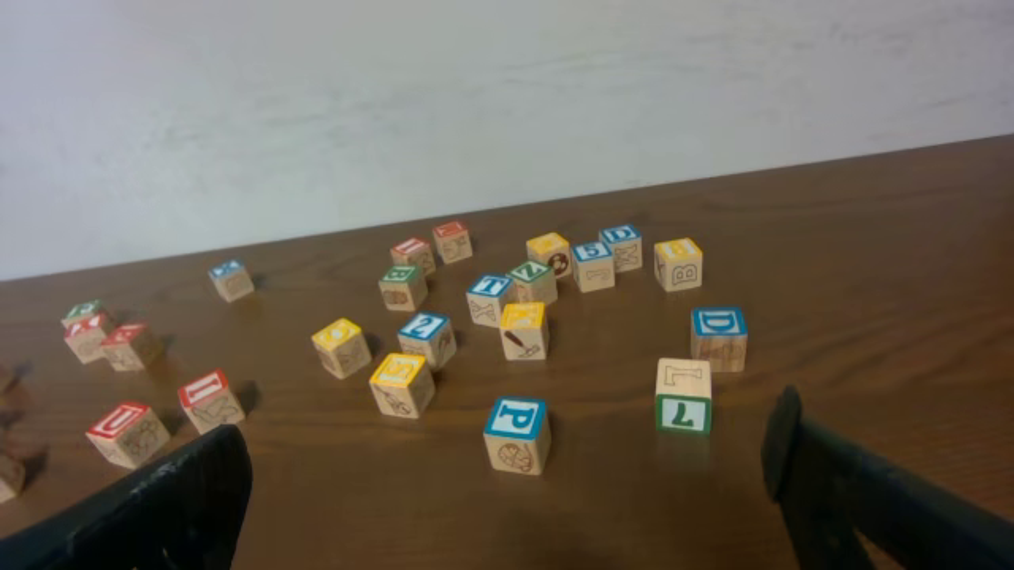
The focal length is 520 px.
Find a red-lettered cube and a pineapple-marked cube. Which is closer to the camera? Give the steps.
Red-lettered cube: at (129, 434), depth: about 33.8 cm
Pineapple-marked cube: at (682, 380), depth: about 29.3 cm
Comparison: 29.3 < 33.8
Answer: pineapple-marked cube
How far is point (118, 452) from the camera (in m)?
0.336
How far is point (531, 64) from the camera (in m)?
0.533
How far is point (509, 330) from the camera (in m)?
0.364
